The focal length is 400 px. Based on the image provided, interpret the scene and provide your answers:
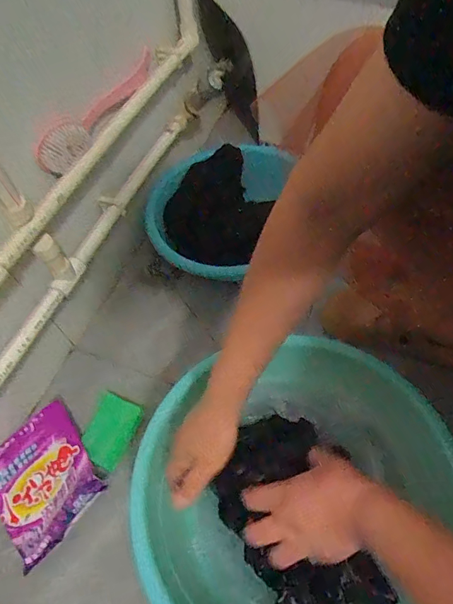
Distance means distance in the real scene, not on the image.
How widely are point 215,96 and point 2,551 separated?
0.955 meters

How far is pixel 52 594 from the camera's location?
54.7cm

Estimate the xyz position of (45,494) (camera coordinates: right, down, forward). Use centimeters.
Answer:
(-27.1, 28.9, 59.7)

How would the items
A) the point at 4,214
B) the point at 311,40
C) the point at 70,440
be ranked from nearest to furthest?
the point at 4,214 < the point at 70,440 < the point at 311,40

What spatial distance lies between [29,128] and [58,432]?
45.7 cm

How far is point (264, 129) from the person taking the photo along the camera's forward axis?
1.011 m

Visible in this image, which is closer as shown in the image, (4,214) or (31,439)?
(4,214)

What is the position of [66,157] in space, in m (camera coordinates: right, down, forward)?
(-0.233, -0.211, 0.580)

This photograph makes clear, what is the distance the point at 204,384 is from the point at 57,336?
34.9 cm

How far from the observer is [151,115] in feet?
2.415

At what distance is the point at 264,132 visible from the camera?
1.016 meters

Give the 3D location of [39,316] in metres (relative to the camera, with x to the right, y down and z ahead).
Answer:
(-0.279, 0.021, 0.594)

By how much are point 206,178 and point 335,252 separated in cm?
60.2

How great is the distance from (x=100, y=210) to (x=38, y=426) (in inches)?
15.11

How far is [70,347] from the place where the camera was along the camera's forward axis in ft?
2.435

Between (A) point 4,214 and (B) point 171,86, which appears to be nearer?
(A) point 4,214

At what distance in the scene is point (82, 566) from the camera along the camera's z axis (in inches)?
22.30

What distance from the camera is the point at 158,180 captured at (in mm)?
803

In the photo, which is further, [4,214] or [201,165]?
[201,165]

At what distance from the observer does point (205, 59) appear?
32.57 inches

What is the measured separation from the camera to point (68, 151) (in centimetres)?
57.9

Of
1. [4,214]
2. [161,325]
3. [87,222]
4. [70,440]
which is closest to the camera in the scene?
[4,214]

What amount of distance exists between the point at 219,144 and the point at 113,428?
2.367ft
